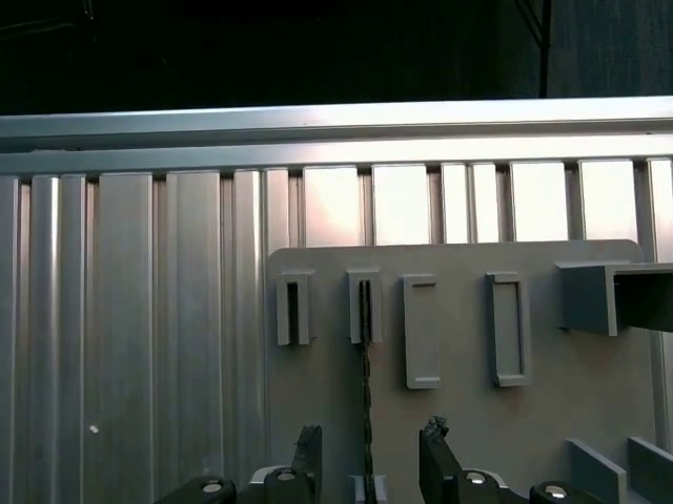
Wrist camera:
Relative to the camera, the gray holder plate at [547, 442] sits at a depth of 9 inches.
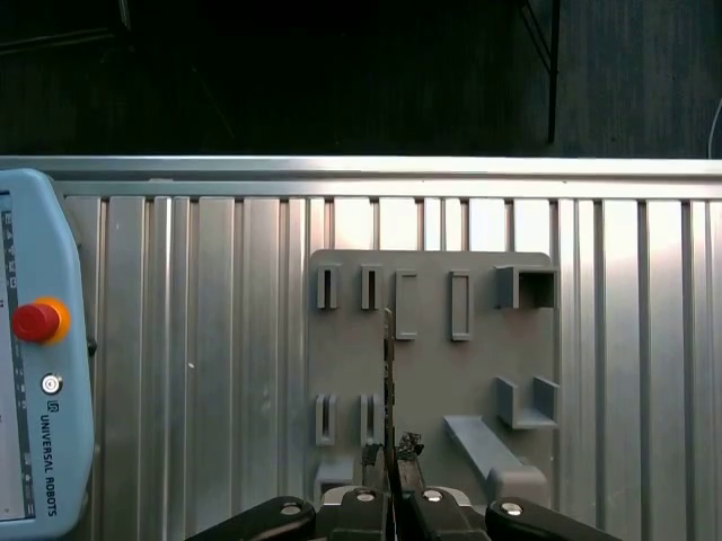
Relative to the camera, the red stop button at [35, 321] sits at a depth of 13 inches.
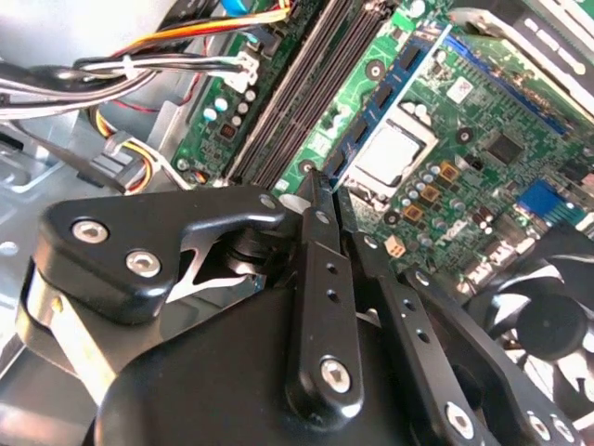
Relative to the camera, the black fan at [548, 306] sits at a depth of 8 inches.
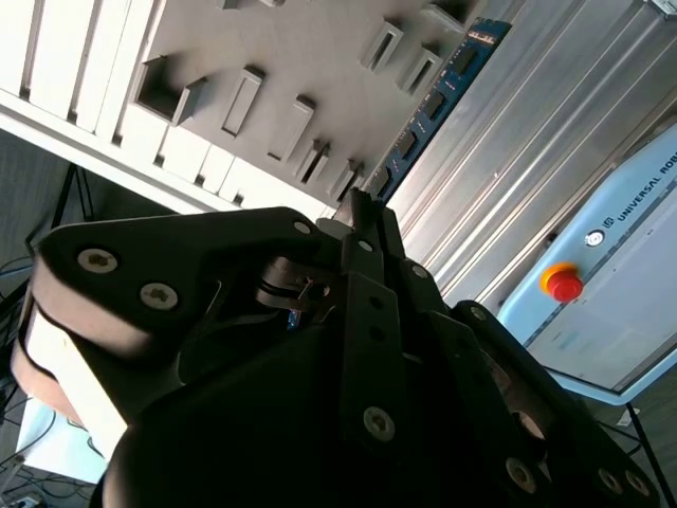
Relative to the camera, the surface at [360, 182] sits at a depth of 14 inches.
